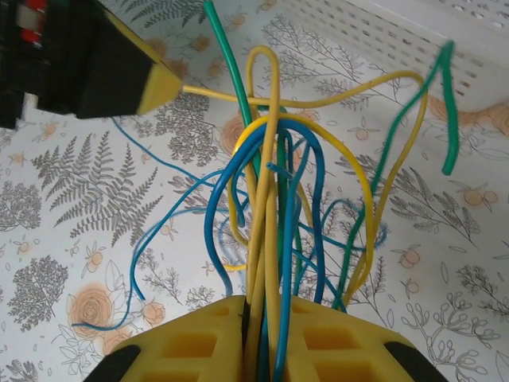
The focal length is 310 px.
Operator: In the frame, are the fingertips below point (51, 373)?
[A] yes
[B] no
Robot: B
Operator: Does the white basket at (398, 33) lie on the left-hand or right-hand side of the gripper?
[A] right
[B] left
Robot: A
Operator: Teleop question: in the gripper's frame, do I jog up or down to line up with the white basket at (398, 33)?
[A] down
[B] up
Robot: B
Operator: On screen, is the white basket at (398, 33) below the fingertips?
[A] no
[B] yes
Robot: A
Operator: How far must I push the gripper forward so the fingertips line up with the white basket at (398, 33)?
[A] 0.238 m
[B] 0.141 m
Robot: B
